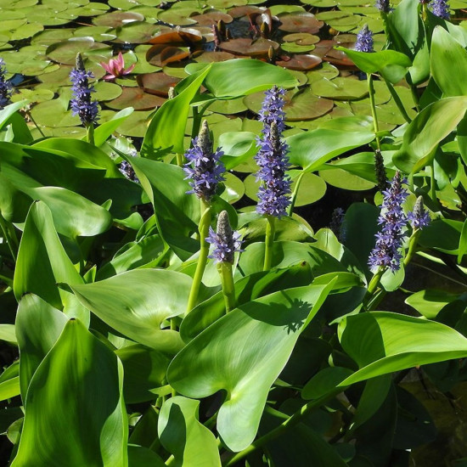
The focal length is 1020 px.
### What's the z-distance of the blue-violet flower spike near [391, 227] from the camera in centimetres? Say it as you would aloud.
ninety-four centimetres

### Roughly how long would you say the blue-violet flower spike near [391, 227] is in centimetres? Say it as you would aloud.
nine centimetres

### Sanity check: how long is the round lily pad near [249, 47] really in centimetres? Say it as you would aloud.
thirteen centimetres

